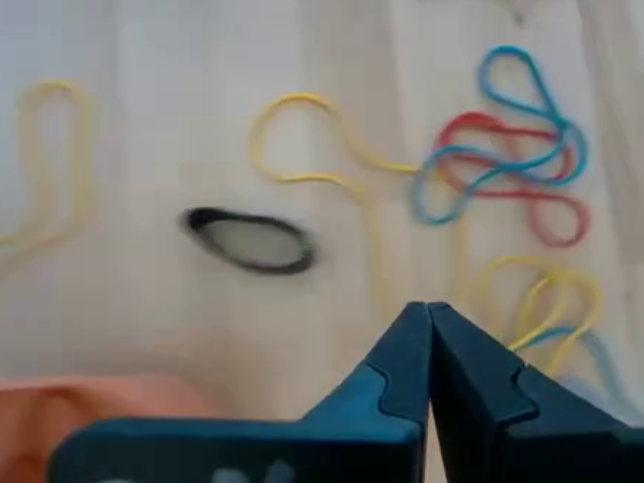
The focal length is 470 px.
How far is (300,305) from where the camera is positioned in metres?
0.226

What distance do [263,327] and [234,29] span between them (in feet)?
0.497

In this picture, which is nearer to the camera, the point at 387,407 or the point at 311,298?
the point at 387,407

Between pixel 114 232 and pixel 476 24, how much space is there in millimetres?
208

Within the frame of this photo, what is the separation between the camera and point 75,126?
25.3cm

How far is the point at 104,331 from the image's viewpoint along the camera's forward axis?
23.8 centimetres

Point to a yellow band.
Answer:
(322,142)

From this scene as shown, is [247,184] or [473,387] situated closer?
[473,387]

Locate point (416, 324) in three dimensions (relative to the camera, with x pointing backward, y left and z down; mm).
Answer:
(-91, -19, 16)

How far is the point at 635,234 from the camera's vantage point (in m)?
0.207

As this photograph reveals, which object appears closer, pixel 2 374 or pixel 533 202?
pixel 533 202

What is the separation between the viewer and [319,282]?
22.6 centimetres

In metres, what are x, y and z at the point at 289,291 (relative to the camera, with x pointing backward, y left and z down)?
(-0.228, 0.015, 0.024)

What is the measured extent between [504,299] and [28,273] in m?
0.232

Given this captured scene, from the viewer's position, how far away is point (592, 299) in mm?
207

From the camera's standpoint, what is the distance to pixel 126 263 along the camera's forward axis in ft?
0.790

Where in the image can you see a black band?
(251,244)

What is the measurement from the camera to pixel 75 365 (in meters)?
0.238

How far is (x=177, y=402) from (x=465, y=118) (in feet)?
0.632
